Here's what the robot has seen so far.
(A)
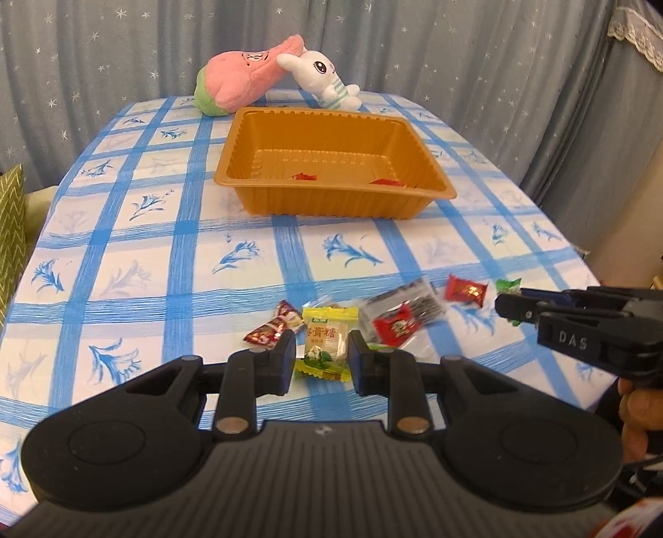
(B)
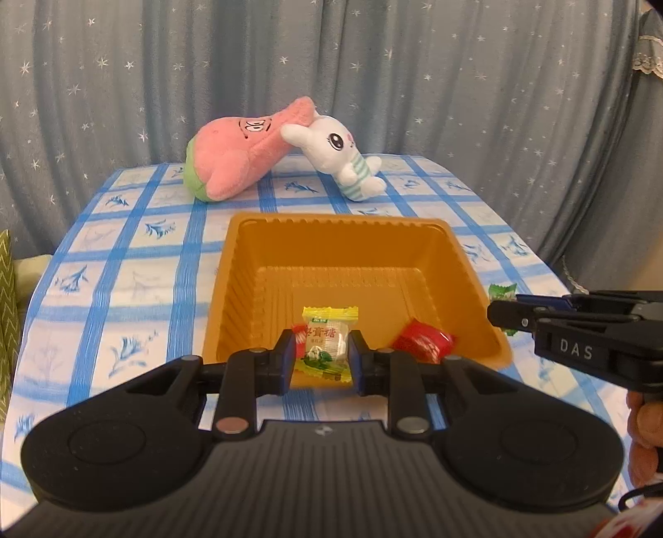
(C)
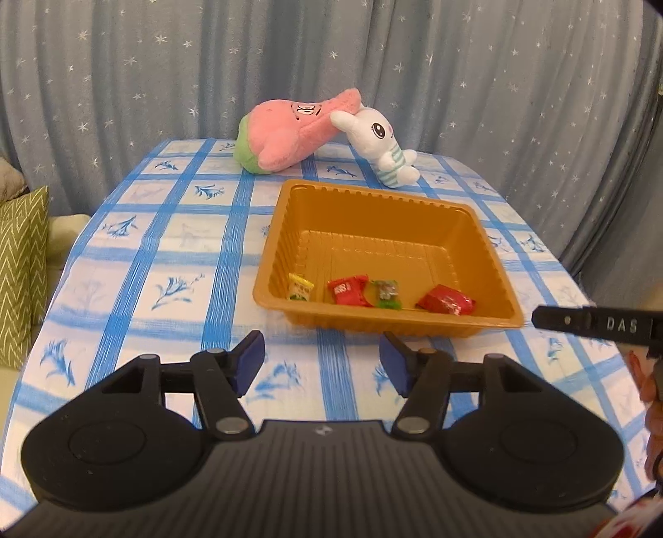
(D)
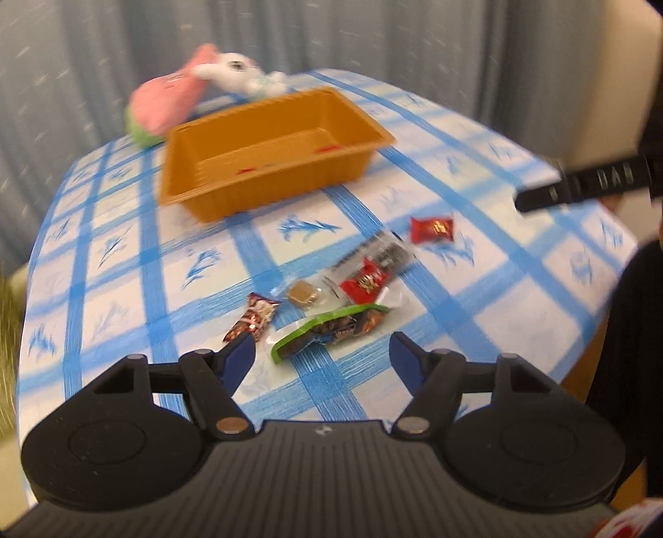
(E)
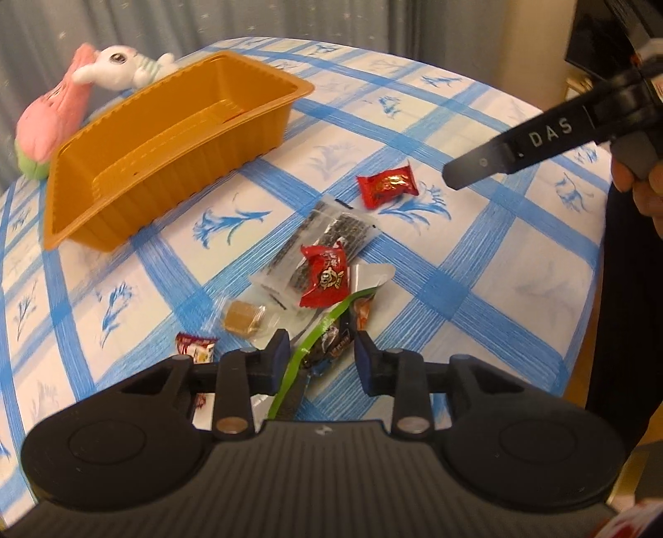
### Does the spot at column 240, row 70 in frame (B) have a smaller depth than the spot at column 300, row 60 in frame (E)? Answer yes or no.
no

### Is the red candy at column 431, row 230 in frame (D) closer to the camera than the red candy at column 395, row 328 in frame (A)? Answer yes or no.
no

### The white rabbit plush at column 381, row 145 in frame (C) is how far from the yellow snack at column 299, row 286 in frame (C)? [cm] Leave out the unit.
30.9

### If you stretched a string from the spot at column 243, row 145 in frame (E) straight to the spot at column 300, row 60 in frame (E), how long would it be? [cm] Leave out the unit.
29.7

